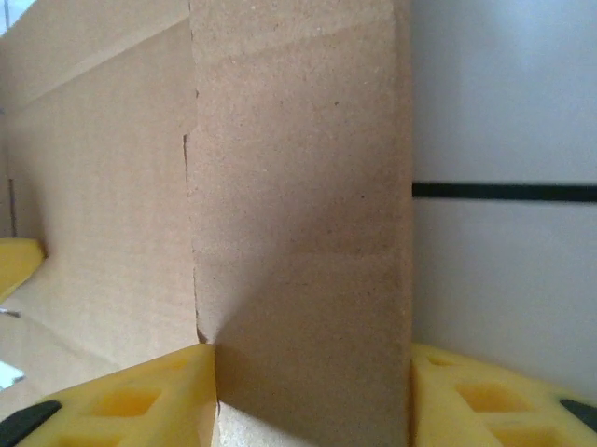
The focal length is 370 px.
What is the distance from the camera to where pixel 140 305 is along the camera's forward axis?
17.5 centimetres

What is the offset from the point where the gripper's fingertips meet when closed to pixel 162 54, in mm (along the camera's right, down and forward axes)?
(-57, -105, 57)

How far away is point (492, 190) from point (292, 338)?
55 millimetres

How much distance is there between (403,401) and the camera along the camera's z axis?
73 mm

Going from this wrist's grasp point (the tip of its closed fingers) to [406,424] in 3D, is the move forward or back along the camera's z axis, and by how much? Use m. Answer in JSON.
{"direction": "back", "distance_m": 0.018}

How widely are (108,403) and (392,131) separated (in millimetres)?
74

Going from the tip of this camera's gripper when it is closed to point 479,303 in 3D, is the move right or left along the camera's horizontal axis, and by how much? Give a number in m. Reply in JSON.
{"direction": "right", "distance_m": 0.039}

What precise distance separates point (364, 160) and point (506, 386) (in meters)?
0.051

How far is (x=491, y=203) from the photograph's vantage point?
0.080 metres

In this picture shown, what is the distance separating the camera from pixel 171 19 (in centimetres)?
14.5

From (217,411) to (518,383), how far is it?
0.230ft

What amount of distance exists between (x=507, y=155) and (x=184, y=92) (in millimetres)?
116

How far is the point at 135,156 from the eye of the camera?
16.8 cm

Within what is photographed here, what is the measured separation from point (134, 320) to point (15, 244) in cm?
11.3

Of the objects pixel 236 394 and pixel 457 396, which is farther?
pixel 236 394

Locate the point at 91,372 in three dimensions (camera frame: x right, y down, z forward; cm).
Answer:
(-12.2, 8.6, 21.6)

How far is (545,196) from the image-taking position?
0.242ft

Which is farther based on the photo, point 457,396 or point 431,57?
point 431,57

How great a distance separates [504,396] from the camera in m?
0.069

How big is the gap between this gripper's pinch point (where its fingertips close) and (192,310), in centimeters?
7.3

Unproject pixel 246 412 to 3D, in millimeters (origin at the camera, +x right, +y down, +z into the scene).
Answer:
(-13, 45, 89)

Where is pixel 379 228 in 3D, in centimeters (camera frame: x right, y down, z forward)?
(1.6, 0.0, 7.2)

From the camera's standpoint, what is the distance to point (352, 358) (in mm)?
76

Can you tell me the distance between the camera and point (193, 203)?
0.093 metres
